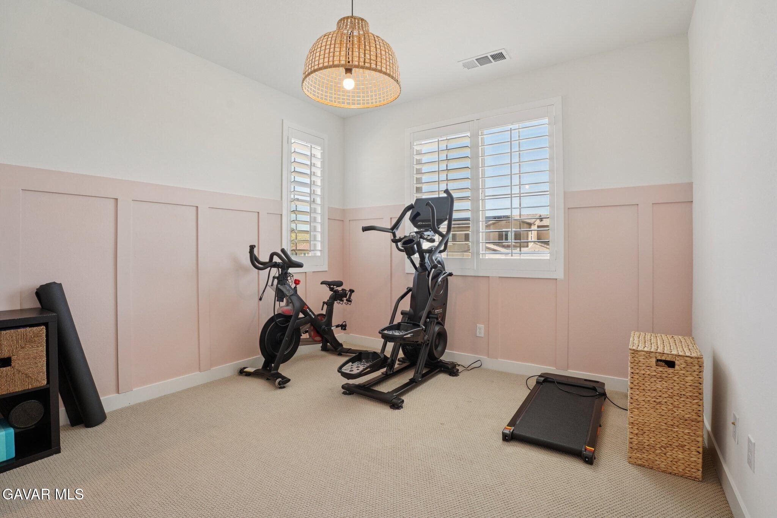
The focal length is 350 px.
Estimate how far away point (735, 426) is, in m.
1.51
